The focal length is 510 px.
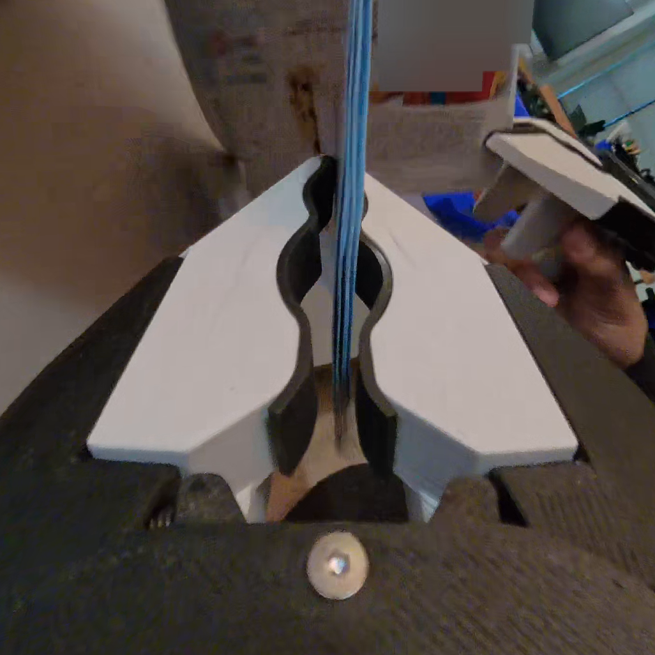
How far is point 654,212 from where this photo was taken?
247 millimetres

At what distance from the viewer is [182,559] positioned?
57 millimetres

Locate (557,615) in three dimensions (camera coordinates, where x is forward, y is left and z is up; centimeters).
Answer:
(5.3, -2.1, -2.5)

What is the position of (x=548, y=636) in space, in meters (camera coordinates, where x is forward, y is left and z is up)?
(0.052, -0.020, -0.026)

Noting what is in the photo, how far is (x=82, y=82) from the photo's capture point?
0.614 feet

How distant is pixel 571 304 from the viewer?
0.29 metres

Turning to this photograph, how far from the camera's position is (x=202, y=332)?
0.274 ft

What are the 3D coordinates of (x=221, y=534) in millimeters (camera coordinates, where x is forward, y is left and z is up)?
(59, 11, -20)

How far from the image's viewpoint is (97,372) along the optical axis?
0.08 meters

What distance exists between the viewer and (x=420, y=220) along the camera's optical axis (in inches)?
4.10

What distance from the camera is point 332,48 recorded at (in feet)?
0.46

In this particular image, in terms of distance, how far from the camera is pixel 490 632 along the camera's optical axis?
53 mm
